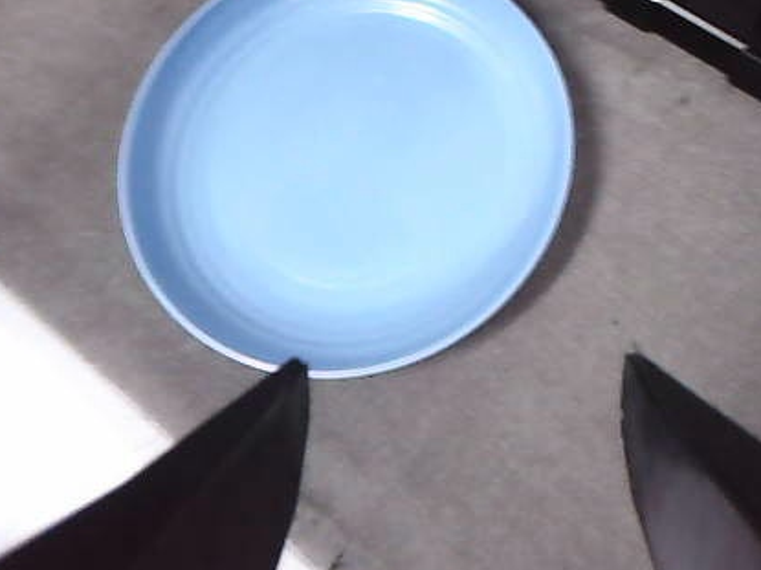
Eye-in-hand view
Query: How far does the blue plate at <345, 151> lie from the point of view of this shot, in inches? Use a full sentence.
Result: The depth of the blue plate at <345, 151> is 15.0 in.
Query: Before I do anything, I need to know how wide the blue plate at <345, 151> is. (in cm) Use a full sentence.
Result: From the image, the width of the blue plate at <345, 151> is estimated at 19.9 cm.
